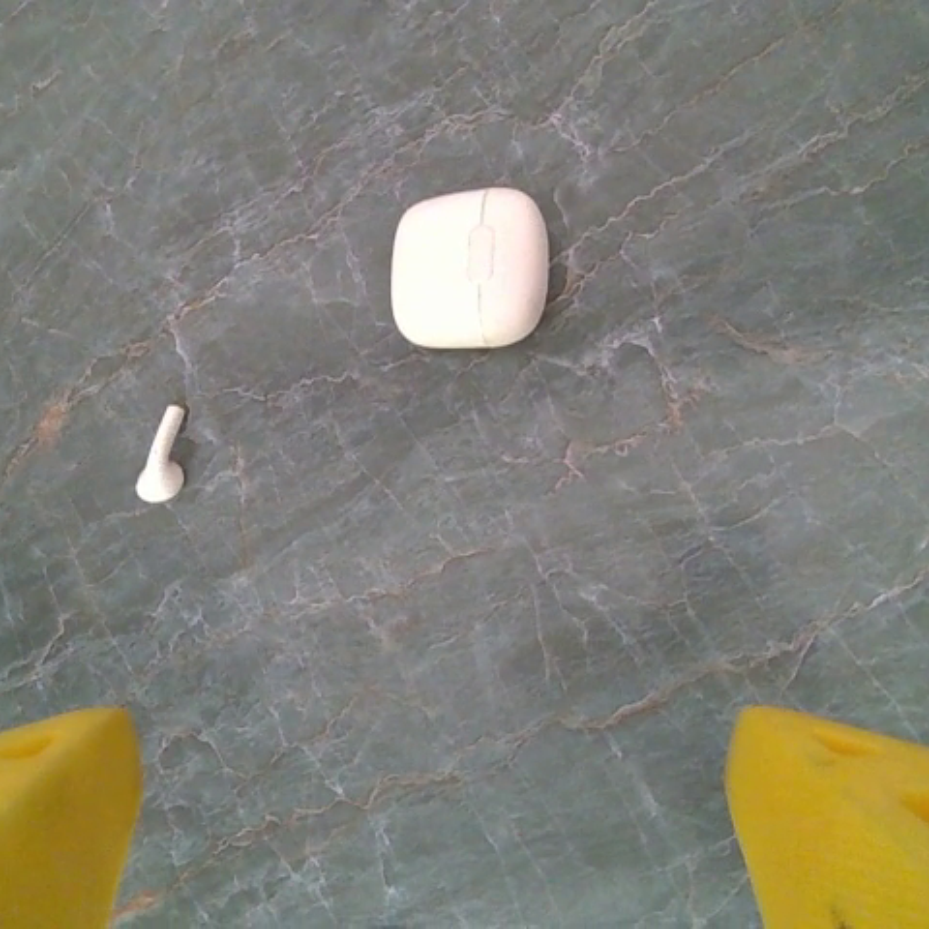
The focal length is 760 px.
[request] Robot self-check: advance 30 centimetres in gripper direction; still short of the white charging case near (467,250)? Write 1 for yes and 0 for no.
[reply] 0
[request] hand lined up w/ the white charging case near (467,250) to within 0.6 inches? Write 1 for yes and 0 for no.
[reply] 0
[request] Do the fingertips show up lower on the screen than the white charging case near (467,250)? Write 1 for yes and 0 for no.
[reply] 1
